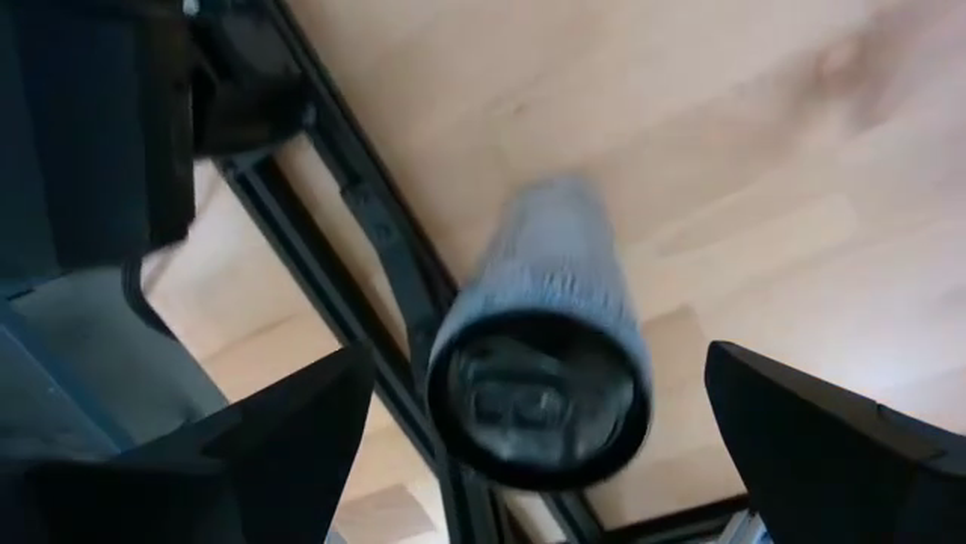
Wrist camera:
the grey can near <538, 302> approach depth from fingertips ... 1.6 cm.
